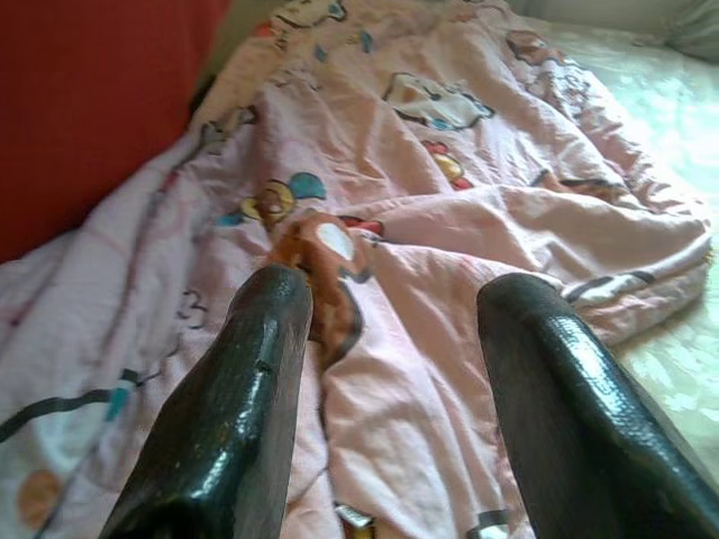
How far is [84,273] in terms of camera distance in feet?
1.232

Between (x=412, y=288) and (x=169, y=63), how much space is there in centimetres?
33.1

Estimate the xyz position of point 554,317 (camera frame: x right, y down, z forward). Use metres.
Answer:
(0.032, 0.008, 0.076)

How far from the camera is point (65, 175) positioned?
387mm

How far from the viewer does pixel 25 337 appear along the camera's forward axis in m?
0.318

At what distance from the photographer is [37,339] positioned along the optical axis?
32.1 cm

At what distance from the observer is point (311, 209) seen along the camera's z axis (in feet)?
1.640

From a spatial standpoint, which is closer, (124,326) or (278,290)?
(278,290)

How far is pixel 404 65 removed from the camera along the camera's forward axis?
84.9cm

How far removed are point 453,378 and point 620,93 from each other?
861 millimetres

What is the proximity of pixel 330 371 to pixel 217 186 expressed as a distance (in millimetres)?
306

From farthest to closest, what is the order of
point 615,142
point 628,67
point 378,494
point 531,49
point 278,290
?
point 628,67
point 531,49
point 615,142
point 378,494
point 278,290

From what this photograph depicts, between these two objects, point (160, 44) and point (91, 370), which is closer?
point (91, 370)

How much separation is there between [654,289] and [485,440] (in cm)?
28.1

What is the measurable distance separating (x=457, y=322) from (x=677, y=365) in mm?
255

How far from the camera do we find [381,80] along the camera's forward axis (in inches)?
31.28

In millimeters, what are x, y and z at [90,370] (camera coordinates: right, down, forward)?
(-201, 74, 333)

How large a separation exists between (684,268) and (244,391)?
0.593 metres

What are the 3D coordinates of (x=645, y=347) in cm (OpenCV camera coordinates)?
(30.0, 8.2, 47.4)

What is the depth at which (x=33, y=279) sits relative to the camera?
0.365 m

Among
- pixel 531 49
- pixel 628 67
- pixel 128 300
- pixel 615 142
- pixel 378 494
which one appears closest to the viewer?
pixel 378 494

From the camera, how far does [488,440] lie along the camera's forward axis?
1.182ft

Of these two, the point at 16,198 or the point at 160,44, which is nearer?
the point at 16,198
